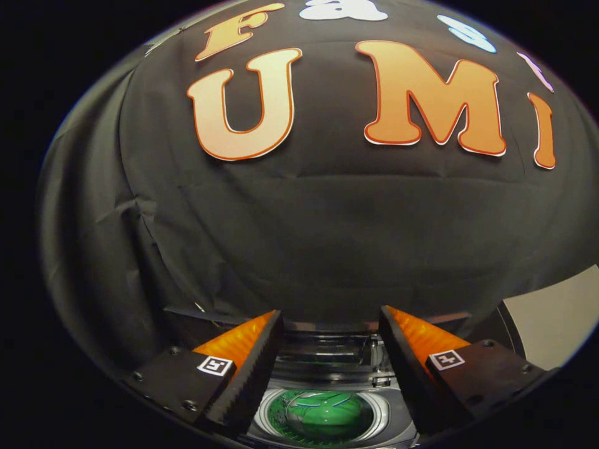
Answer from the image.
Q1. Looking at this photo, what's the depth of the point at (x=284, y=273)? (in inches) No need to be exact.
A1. I'd say 24 in.

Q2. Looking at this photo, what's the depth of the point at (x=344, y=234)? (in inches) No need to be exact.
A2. I'd say 19 in.

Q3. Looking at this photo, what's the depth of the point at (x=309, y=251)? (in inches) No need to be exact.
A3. I'd say 21 in.

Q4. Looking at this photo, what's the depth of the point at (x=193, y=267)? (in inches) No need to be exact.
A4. I'd say 25 in.

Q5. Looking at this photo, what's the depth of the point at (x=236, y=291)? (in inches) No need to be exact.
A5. I'd say 29 in.

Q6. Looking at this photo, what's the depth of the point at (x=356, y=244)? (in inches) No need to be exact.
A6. I'd say 20 in.

